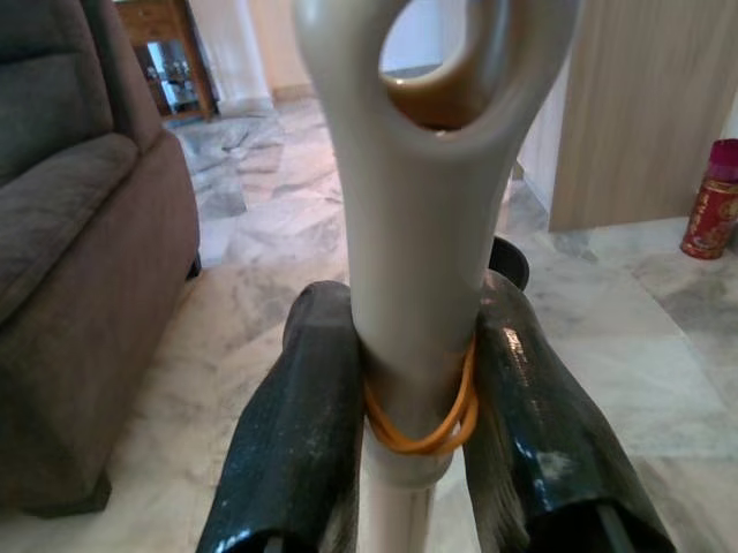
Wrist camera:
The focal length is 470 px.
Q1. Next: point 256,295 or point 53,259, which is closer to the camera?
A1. point 53,259

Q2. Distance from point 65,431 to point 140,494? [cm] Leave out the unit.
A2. 21.6

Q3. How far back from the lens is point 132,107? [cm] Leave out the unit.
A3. 115.7

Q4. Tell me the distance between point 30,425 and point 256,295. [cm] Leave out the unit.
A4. 69.1

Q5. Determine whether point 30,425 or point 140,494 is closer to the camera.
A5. point 30,425

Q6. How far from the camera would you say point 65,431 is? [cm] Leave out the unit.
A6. 83.8

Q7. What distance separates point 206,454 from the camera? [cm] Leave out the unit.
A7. 101.3

